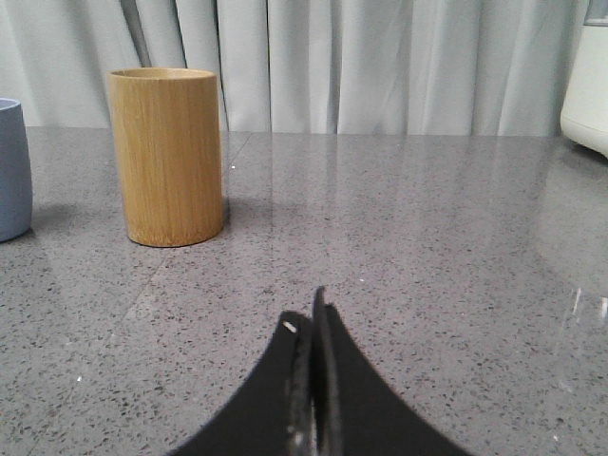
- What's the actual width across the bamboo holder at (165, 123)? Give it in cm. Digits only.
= 8
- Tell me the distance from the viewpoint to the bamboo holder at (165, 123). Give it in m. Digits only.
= 0.34
